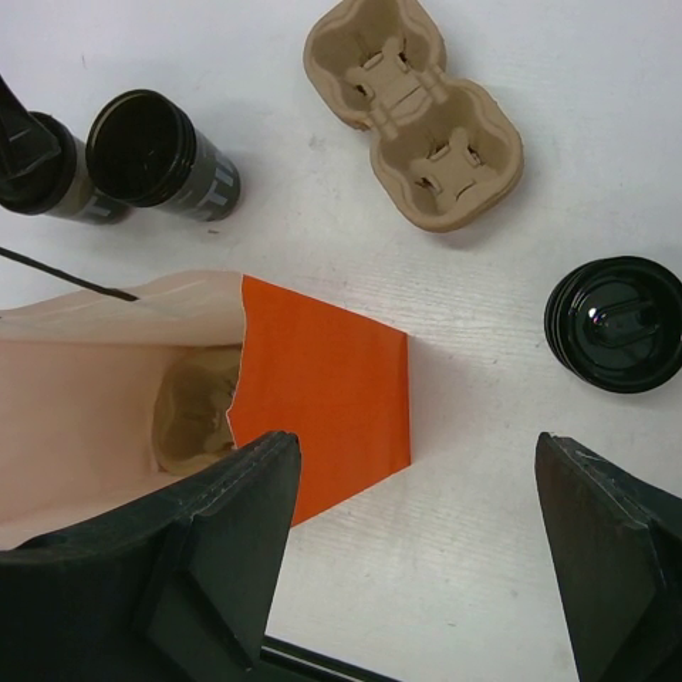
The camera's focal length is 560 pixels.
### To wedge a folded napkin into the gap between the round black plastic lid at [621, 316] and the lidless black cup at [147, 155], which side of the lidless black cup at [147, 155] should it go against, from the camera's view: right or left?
right

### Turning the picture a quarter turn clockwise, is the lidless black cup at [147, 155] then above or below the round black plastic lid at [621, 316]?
above

